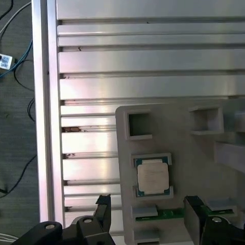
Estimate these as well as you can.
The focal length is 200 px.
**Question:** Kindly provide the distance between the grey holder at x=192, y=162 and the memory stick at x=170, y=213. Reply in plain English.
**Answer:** The Euclidean distance from the grey holder at x=192, y=162 to the memory stick at x=170, y=213 measures 7.9 cm.

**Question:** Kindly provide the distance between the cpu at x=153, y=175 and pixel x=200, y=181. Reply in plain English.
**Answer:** The Euclidean distance from the cpu at x=153, y=175 to pixel x=200, y=181 measures 7.5 cm.

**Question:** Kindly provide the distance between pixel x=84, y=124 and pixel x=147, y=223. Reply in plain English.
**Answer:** The Euclidean distance from pixel x=84, y=124 to pixel x=147, y=223 measures 17.4 cm.

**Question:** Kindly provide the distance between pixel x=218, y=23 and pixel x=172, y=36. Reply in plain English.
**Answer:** The Euclidean distance from pixel x=218, y=23 to pixel x=172, y=36 measures 7.4 cm.

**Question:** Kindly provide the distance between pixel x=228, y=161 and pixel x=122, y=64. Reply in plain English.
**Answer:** The Euclidean distance from pixel x=228, y=161 to pixel x=122, y=64 measures 20.0 cm.

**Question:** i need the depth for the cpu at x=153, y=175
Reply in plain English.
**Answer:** From the viewpoint of this photo, the cpu at x=153, y=175 is 27.8 cm away.

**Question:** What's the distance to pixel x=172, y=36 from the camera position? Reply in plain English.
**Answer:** Pixel x=172, y=36 has a depth from the camera of 29.8 cm.

